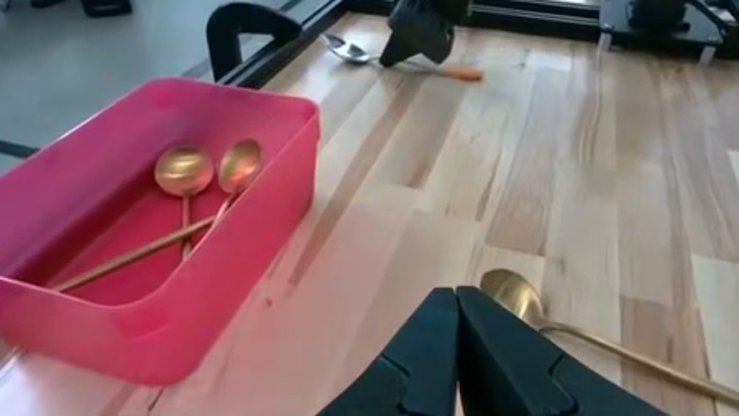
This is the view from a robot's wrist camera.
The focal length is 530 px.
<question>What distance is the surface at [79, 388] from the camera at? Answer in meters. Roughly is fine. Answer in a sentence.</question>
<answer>The surface at [79, 388] sits about 0.26 m away.</answer>
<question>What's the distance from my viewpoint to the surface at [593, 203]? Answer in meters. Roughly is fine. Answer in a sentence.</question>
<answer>That's 0.36 m.</answer>
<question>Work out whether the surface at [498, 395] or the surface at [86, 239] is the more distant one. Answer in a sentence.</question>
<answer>The surface at [86, 239] is the more distant one.</answer>
